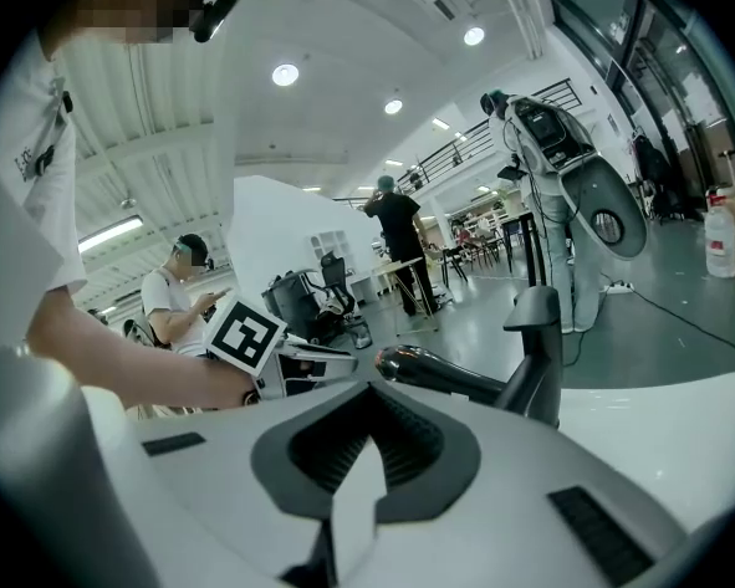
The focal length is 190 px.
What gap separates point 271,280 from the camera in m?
2.96

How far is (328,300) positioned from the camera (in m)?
2.18

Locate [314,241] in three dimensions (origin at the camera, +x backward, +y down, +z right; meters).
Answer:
(-3.783, -1.103, -1.139)

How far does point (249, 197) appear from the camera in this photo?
3045 mm

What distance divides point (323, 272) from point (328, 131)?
581.7 centimetres

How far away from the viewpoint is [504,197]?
41.31 inches

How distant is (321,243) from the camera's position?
3886mm

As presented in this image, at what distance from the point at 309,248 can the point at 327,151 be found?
5.11 metres

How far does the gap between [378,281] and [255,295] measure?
277.7 cm

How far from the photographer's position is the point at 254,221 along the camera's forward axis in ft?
9.79

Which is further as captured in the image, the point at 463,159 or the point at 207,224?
the point at 463,159

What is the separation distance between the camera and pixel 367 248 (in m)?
4.65

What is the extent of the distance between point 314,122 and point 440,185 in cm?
458.6

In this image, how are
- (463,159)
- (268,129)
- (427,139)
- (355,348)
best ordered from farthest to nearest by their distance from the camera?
1. (427,139)
2. (463,159)
3. (268,129)
4. (355,348)

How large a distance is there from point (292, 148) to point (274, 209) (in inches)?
153.02

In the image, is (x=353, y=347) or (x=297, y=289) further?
(x=297, y=289)

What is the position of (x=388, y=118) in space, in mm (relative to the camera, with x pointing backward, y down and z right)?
(-5021, -6207, 699)

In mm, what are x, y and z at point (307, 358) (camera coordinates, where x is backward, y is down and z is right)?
(-219, 80, -74)

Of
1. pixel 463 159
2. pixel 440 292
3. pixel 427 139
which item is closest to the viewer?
pixel 440 292

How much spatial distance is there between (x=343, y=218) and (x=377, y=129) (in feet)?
14.36

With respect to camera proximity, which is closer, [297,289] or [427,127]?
[297,289]

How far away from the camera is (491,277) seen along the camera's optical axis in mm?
2414

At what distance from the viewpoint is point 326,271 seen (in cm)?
250.7
